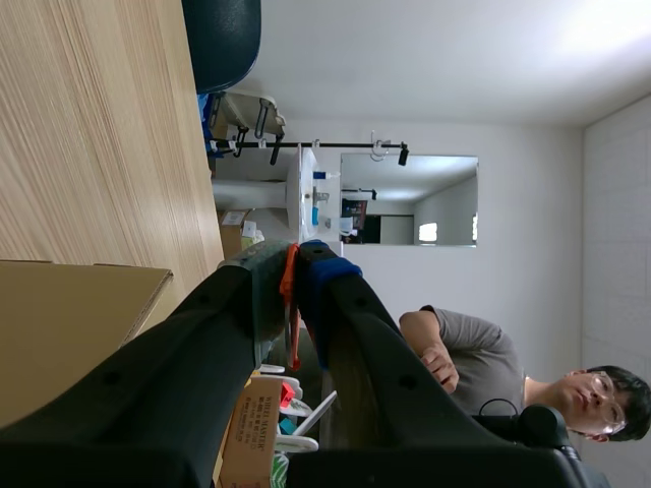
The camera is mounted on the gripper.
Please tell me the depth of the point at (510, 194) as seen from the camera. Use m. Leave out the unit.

2.54

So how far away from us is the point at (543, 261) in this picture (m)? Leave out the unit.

2.54

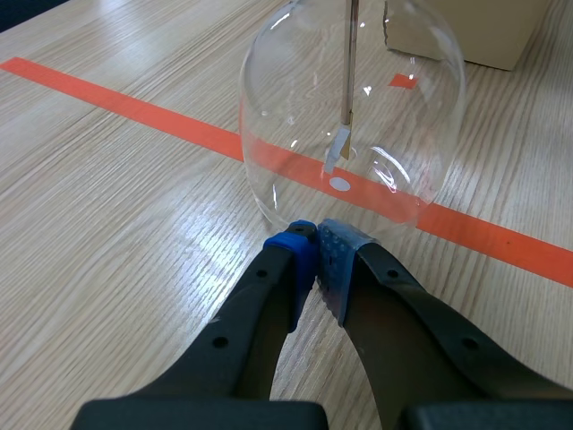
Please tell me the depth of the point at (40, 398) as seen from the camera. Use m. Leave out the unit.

0.14

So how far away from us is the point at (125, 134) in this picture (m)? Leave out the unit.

0.23

